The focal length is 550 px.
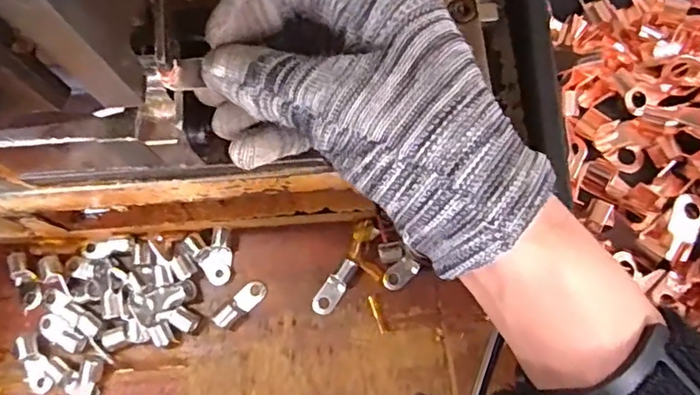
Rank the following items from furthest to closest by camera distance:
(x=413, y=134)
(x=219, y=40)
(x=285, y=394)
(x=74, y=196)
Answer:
(x=285, y=394)
(x=74, y=196)
(x=219, y=40)
(x=413, y=134)

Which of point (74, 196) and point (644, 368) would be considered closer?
point (644, 368)

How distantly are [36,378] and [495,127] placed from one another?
278 mm

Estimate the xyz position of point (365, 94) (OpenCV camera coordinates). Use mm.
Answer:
(5, -30, 160)

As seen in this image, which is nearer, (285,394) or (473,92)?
(473,92)

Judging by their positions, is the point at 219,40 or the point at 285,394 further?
the point at 285,394

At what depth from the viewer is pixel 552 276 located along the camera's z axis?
6.49 inches

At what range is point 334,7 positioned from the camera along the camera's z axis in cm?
18.3

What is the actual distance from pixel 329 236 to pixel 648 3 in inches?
9.45

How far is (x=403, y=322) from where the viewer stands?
297mm

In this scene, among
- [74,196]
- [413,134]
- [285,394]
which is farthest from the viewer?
[285,394]

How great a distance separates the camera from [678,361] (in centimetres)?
16.6

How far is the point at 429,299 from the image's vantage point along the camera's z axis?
0.299 meters

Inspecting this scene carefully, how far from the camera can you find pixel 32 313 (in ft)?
1.016

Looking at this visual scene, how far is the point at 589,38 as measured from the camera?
0.321m

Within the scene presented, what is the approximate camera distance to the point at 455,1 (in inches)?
10.06

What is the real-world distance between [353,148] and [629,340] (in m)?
0.102

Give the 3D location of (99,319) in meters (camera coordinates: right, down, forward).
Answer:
(-0.136, 0.066, 0.299)

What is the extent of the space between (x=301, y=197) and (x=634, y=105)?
0.198 m

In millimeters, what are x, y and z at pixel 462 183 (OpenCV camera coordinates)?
(32, -4, 157)

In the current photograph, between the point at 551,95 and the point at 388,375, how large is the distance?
0.164m

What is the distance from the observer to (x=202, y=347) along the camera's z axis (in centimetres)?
29.9

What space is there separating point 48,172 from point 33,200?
29 mm
